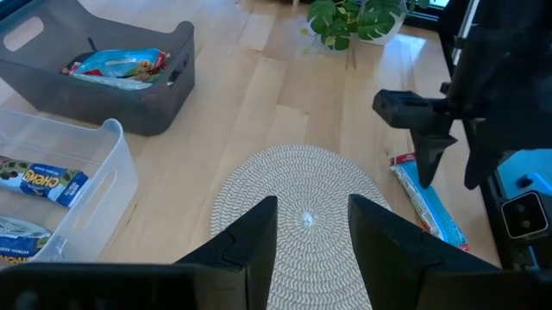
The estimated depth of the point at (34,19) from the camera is 0.348 meters.
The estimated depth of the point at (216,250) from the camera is 0.064 meters.
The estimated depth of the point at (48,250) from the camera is 0.188 meters.
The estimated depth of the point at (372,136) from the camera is 0.386 meters.
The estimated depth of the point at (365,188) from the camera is 0.330 meters.
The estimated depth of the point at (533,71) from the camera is 0.209 meters.
